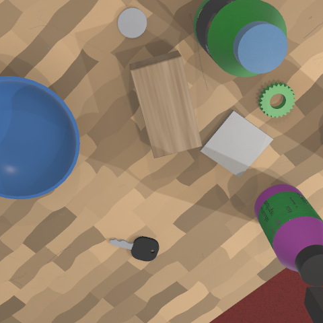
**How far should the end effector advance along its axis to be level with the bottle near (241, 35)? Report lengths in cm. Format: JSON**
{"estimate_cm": 20.8}

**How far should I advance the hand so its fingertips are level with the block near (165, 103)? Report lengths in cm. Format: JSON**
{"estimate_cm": 29.3}

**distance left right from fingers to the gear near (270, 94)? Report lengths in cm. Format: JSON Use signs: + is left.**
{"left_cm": -13.3}

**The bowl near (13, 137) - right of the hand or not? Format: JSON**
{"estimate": false}

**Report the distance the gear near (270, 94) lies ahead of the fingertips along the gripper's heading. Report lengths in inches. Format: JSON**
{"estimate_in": 12.2}

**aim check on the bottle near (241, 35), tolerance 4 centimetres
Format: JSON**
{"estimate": false}

